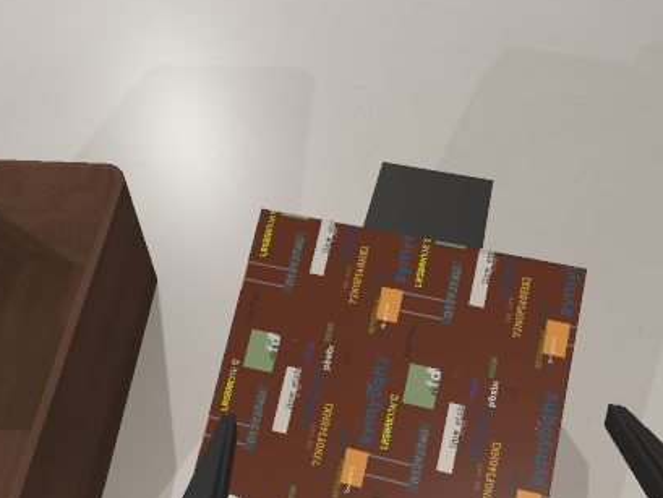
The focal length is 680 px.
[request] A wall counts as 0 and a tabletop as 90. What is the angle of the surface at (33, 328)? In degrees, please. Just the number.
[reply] 90
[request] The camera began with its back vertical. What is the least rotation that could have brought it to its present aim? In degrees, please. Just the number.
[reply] 49
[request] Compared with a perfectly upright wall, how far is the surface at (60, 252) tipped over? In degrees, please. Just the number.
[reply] 0
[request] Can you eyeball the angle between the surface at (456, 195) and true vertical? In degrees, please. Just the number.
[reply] 90
